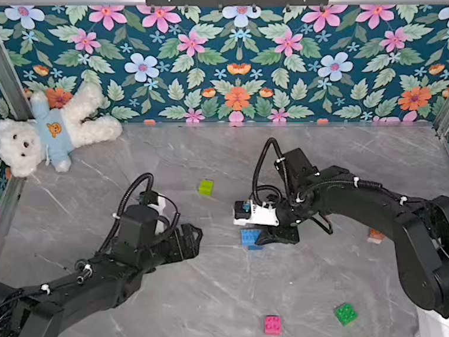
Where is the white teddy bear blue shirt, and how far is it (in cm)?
(52, 133), 109.7 cm
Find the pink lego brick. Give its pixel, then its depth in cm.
(272, 323), 85.9 cm
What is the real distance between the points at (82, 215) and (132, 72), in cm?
38.6
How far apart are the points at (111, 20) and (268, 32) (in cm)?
37.4
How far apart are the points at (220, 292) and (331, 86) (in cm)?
62.2
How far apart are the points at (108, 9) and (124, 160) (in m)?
0.380
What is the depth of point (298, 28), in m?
1.038
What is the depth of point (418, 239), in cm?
54.8
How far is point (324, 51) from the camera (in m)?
1.091
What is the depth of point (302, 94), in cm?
118.6
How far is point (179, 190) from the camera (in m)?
1.087
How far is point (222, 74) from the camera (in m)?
1.143
